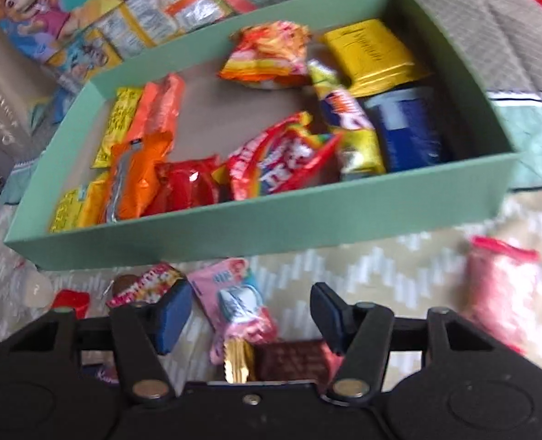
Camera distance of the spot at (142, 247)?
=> 21.6 centimetres.
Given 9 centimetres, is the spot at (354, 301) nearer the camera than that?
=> No.
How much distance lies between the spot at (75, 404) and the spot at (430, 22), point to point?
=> 29.2 centimetres.
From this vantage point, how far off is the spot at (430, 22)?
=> 21.0 centimetres.
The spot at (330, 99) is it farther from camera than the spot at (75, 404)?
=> Yes.
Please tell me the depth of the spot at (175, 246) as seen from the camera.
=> 21.3 centimetres.
